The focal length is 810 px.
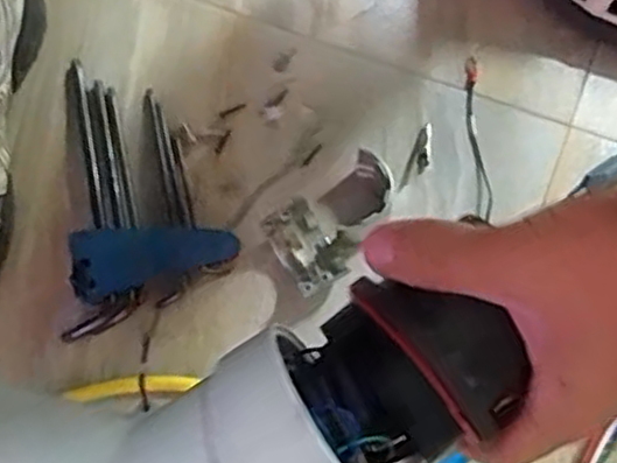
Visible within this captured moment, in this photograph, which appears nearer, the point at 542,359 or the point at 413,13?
the point at 542,359

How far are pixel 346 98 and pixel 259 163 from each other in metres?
0.08

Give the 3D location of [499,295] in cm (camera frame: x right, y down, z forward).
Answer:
(6.1, 2.0, 25.6)

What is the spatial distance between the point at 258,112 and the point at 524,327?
14.73 inches

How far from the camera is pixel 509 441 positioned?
0.29 meters

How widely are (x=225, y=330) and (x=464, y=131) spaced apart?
223mm

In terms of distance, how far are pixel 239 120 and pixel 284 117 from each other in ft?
0.11

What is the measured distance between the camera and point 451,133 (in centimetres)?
58.7

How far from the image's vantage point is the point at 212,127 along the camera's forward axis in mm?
594

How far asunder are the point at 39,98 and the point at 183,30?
0.12 m

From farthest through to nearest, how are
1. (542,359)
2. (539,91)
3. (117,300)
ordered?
(539,91) > (117,300) > (542,359)

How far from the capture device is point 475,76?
597 millimetres

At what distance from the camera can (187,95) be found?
60.6 cm

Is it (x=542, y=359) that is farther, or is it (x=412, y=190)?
(x=412, y=190)

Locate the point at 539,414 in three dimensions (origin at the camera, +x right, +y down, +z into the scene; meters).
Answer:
(0.077, 0.061, 0.268)

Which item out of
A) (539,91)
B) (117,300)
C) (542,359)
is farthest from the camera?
(539,91)

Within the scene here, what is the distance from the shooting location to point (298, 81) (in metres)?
0.60

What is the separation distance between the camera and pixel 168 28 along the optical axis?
631 millimetres

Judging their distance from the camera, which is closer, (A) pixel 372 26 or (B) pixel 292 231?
(B) pixel 292 231

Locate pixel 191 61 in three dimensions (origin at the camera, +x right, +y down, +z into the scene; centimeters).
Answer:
(-8.8, -13.0, 61.8)

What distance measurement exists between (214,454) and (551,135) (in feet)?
1.35

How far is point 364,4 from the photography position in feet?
2.07

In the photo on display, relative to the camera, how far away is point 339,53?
0.61m
